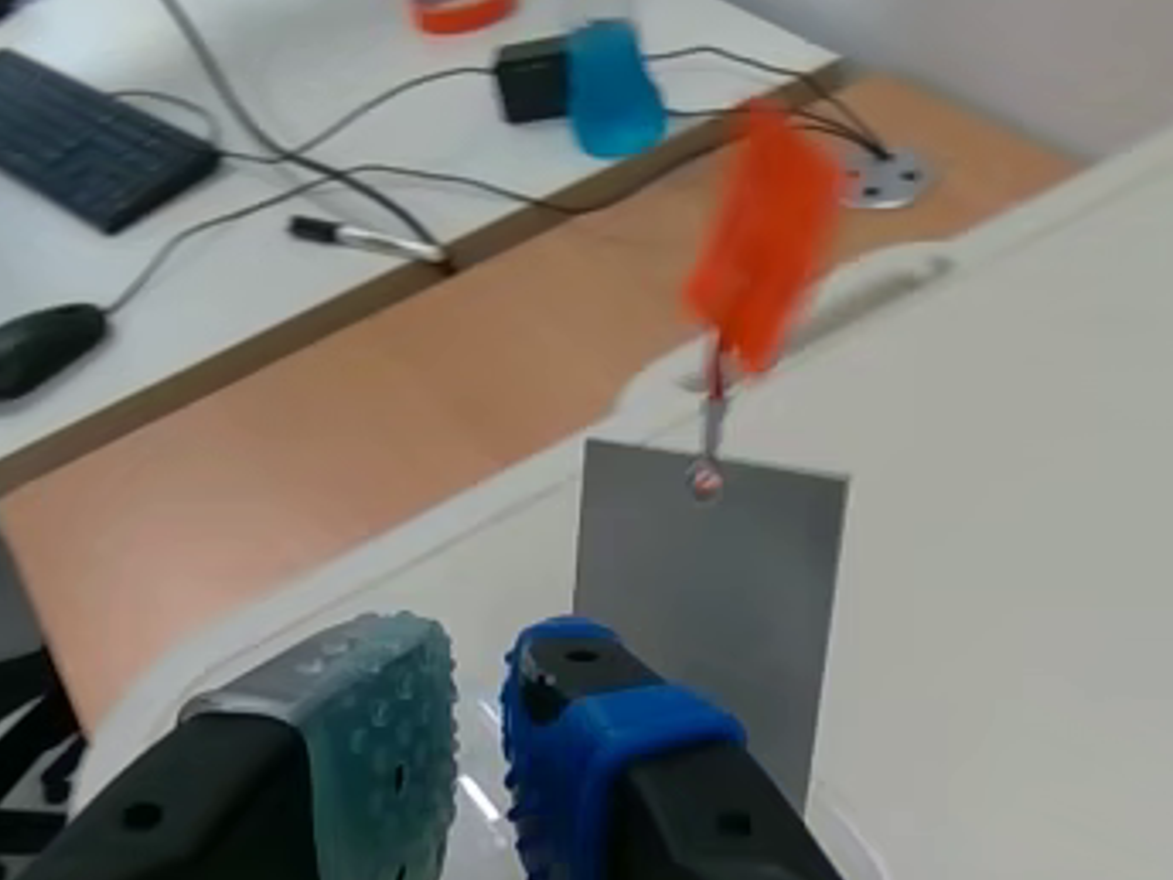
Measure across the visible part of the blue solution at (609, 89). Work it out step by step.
Real span: about 8.8 cm
Edge pixels: (589, 26), (632, 156)
Span in the image = sqrt((632 - 589)^2 + (156 - 26)^2) = 137 px
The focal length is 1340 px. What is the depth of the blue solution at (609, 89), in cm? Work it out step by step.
Depth = focal length * real span / span in the image = 1340 * 8.8 / 137 = 86.1 cm
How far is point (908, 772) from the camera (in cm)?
31.6
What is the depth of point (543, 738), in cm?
11.1
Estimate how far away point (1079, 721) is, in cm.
31.6
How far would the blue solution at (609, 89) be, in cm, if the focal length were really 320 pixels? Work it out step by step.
Depth = focal length * real span / span in the image = 320 * 8.8 / 137 = 20.6 cm
